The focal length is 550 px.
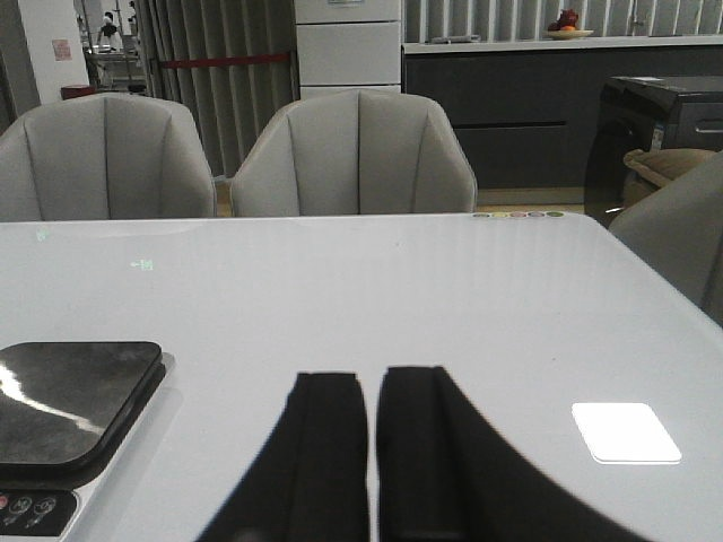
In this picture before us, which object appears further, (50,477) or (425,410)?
(50,477)

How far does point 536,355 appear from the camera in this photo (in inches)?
19.55

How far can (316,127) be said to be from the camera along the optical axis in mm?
1167

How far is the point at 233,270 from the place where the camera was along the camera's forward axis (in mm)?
698

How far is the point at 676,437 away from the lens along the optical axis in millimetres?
394

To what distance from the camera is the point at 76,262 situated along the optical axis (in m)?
0.740

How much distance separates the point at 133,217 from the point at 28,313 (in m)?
0.613

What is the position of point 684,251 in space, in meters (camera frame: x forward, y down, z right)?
(0.750, -0.009, 0.435)

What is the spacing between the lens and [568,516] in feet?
0.222

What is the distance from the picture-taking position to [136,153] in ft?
3.833

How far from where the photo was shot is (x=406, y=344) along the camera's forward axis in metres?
0.519

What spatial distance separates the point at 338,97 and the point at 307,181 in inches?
7.49

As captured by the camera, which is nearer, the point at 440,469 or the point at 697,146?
the point at 440,469

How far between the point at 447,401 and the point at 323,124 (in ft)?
3.652

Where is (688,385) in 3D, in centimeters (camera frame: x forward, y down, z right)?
(45.0, 10.2, 26.4)

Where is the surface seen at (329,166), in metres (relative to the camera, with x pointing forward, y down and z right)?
(1.173, -0.193, -0.061)

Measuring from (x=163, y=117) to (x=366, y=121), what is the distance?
42.0cm

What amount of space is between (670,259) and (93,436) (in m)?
0.720

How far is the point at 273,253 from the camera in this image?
2.454ft

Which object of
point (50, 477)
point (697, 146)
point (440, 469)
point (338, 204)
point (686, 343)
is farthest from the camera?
point (697, 146)

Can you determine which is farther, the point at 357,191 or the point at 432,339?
the point at 357,191

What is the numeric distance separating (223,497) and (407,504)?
1.018 ft

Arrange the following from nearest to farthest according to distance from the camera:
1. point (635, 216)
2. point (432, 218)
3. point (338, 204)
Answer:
point (635, 216), point (432, 218), point (338, 204)
